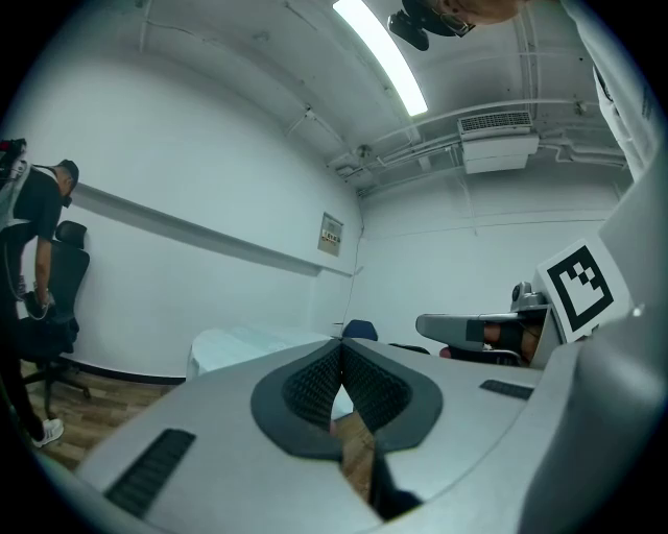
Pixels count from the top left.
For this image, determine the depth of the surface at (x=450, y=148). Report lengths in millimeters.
Its depth is about 1434 millimeters.
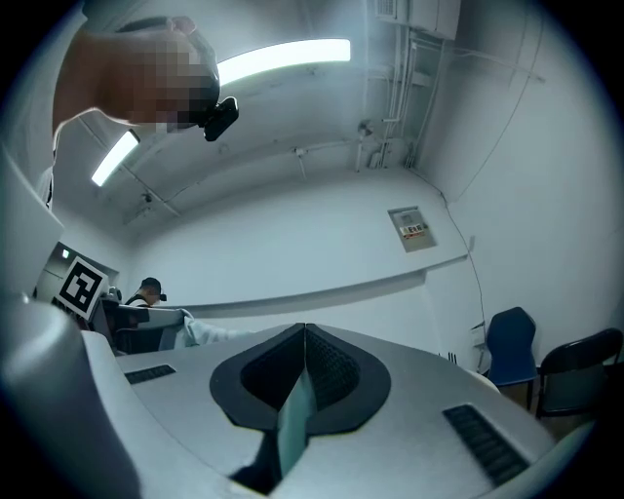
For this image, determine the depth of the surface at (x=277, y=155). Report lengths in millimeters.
Its depth is about 1526 millimeters.
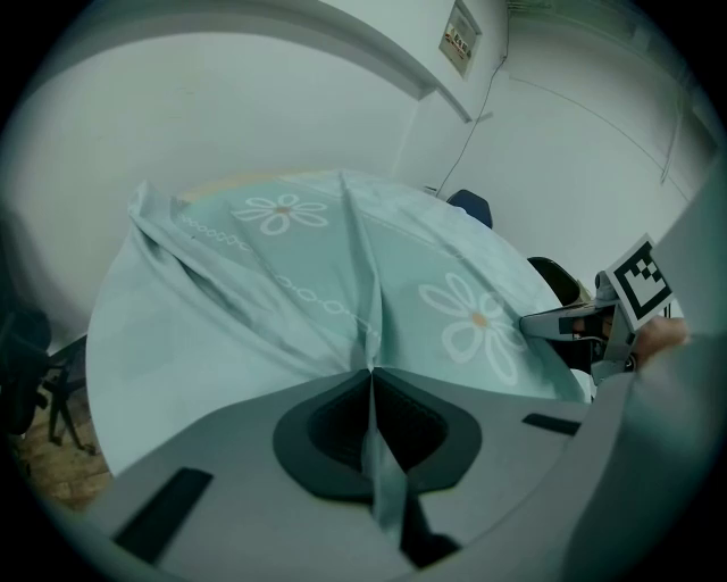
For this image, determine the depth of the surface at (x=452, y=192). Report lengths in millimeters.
Its depth is about 1346 millimeters.
